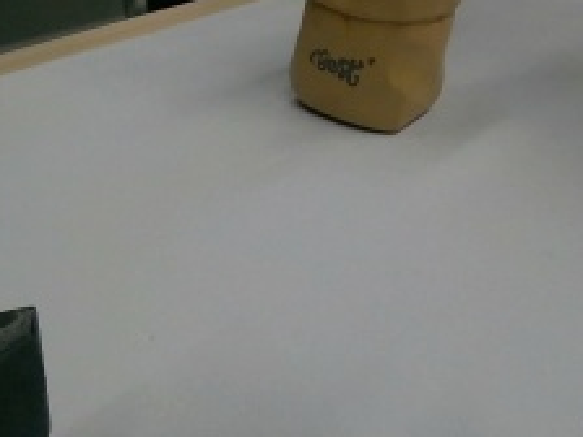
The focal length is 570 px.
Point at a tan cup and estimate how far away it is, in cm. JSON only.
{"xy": [376, 22], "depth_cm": 27.0}
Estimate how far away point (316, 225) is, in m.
0.247
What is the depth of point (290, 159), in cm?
28.8
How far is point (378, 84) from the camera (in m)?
0.288
